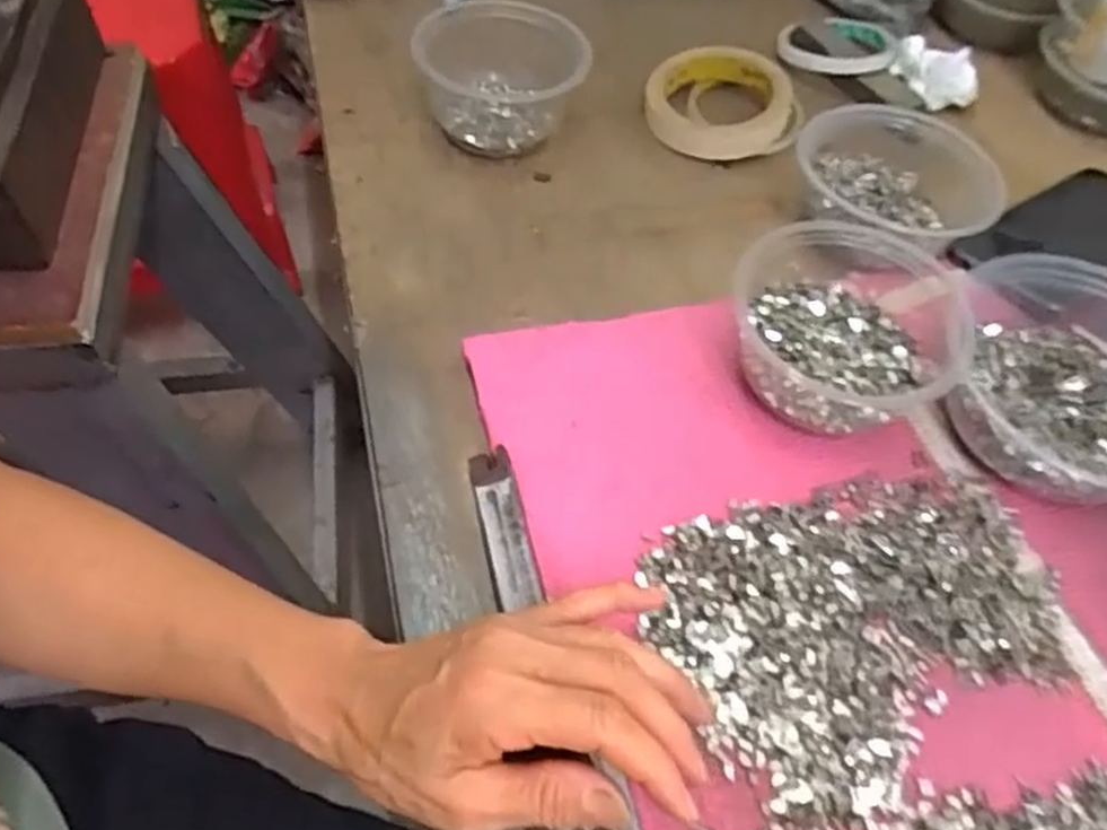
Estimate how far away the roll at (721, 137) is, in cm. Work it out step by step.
Endpoints: (643, 106), (800, 106)
Physical span ≈ 11.4 cm
Span in pixels = 800 - 643 = 157 px
Focal length ≈ 840 px
Depth = focal length × physical span / span in pixels = 840 × 11.4 / 157 = 61.0 cm
